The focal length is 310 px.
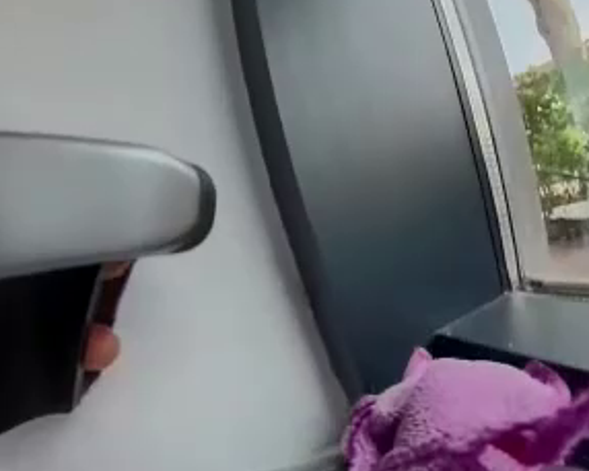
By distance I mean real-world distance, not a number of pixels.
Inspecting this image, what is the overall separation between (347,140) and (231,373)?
130 mm

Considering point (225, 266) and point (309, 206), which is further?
point (225, 266)

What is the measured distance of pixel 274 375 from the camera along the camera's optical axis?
0.168 m

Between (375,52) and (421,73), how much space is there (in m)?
0.029

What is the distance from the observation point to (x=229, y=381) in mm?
163

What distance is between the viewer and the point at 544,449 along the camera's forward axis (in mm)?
48

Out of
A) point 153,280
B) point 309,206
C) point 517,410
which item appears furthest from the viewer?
point 153,280

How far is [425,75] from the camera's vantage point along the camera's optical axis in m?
0.158

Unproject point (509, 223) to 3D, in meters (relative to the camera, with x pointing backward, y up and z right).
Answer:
(-0.163, 0.013, 0.131)

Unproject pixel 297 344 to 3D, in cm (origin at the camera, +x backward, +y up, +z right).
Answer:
(-17.2, -6.0, -0.1)

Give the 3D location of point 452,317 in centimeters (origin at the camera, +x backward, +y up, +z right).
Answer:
(-14.9, -4.4, 8.3)

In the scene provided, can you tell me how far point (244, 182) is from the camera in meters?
0.174

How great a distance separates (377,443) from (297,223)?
99 mm

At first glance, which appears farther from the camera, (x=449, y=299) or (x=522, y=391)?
(x=449, y=299)

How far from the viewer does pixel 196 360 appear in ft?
0.526

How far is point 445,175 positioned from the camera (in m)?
0.156

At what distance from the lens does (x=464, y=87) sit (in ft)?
0.537

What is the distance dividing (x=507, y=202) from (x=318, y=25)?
146mm

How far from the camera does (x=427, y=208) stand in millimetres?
150

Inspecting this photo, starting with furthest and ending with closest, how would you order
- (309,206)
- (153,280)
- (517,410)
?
(153,280) → (309,206) → (517,410)

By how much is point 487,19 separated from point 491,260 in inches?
6.66

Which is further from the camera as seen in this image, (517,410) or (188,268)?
(188,268)

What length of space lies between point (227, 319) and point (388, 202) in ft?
0.330
